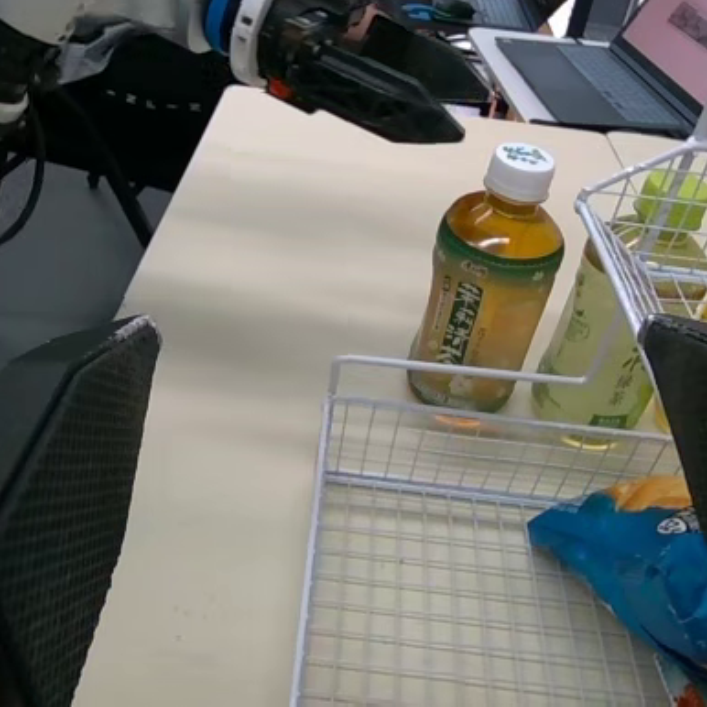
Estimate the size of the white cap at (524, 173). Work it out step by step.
Real size ≈ 2.7 cm
Opposite edges: (490, 164), (550, 180)
Size in pixels = √((550 - 490)² + (180 - 164)²) = 62 px
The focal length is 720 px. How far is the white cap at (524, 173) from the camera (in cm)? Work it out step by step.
Distance from the camera = focal length · real size / size in pixels = 720 · 2.7 / 62 = 31.4 cm
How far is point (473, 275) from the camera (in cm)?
33.8
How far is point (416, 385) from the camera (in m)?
0.393
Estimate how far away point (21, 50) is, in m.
0.354
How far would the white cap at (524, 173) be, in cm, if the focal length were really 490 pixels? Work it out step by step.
Distance from the camera = focal length · real size / size in pixels = 490 · 2.7 / 62 = 21.3 cm
